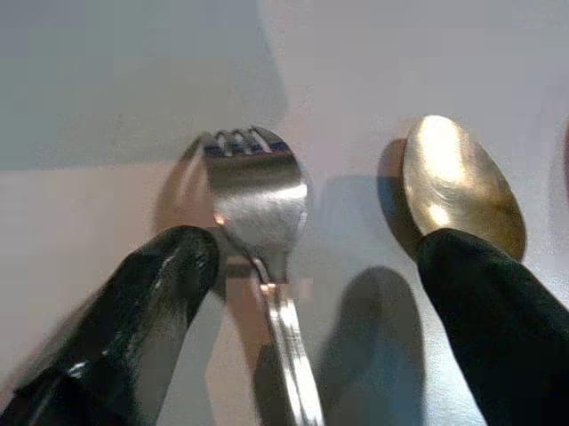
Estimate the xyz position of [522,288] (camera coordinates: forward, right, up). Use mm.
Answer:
(67, 44, -14)

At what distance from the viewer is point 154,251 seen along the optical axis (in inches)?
3.04

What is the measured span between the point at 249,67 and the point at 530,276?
13.5 centimetres

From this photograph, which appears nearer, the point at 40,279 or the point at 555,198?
the point at 40,279

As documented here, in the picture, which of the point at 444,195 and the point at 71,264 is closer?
the point at 71,264

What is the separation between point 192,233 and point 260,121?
0.231 feet

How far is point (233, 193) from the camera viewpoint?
3.97 inches

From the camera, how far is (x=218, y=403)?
0.304ft

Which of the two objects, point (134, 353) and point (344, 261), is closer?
point (134, 353)

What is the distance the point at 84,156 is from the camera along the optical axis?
0.417ft

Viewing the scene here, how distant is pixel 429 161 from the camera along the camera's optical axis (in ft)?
0.442

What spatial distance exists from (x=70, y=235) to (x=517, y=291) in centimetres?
11.9

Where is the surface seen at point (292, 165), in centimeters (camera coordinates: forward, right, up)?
(10.8, 0.1, 1.4)

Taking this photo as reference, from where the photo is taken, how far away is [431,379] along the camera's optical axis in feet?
0.337

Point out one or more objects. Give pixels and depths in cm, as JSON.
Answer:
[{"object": "silver fork", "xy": [258, 194], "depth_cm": 10.2}]

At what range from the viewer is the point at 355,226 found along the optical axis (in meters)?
0.127

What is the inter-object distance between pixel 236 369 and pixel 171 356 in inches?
1.04

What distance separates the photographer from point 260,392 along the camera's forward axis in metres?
0.095
